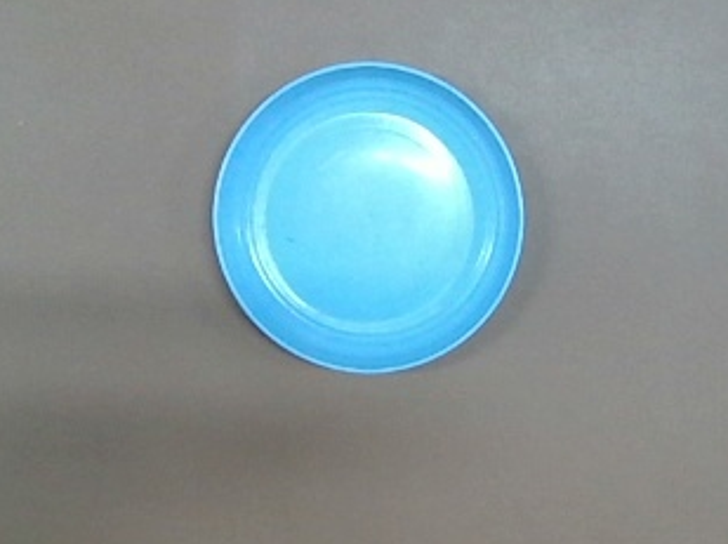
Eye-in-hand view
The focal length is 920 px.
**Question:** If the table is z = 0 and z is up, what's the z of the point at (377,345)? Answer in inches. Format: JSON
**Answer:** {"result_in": 0.6}

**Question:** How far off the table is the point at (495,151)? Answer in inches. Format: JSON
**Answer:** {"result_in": 0.8}

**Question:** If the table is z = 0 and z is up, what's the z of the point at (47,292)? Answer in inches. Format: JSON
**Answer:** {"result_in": 0.0}

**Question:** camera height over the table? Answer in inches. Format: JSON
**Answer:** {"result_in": 23.7}

